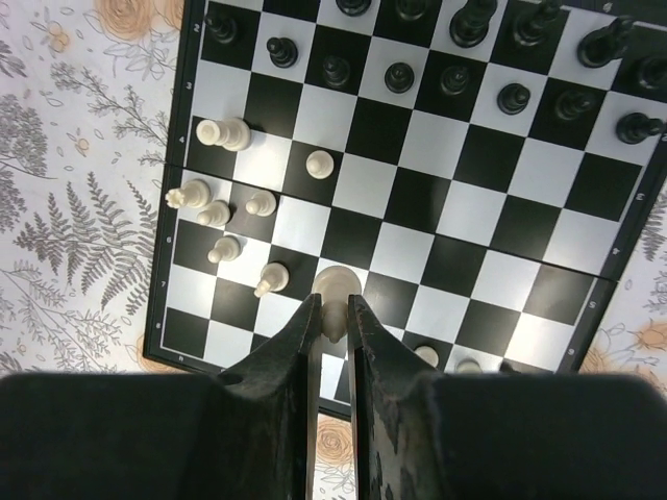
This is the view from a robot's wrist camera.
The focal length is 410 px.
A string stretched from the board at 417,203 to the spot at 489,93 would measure 6.9 centimeters.
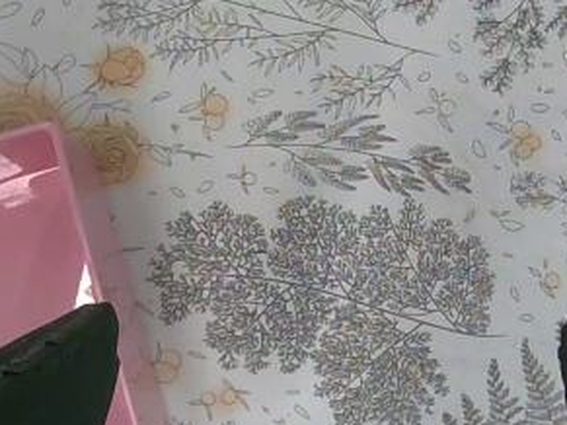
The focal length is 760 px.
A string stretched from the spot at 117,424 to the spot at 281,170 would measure 13.1 centimeters.
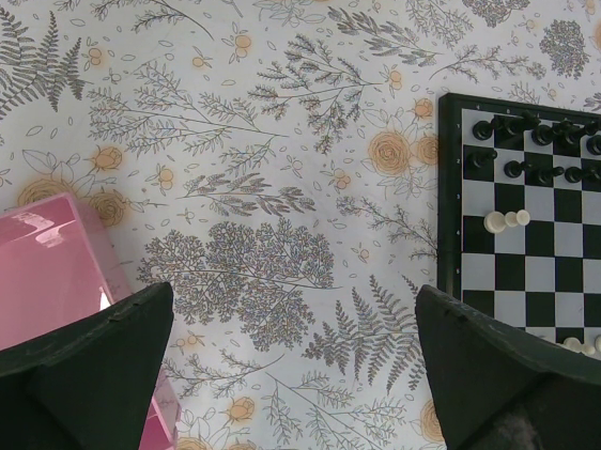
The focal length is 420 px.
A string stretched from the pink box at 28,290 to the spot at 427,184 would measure 33.2 centimeters.
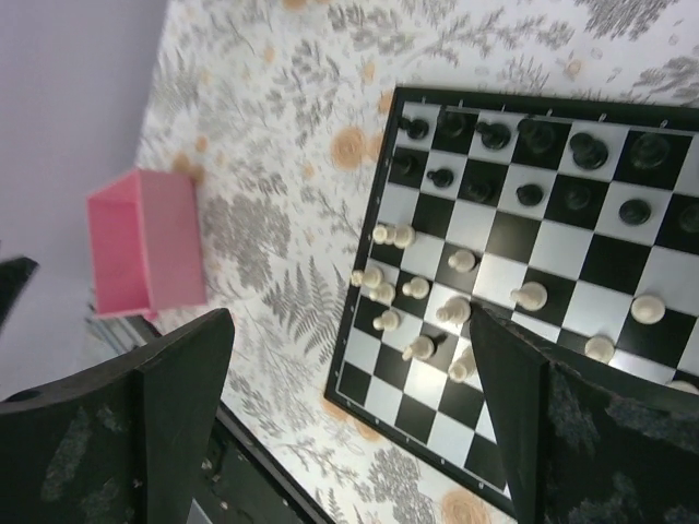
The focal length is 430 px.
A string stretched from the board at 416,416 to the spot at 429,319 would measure 8.0 centimeters.
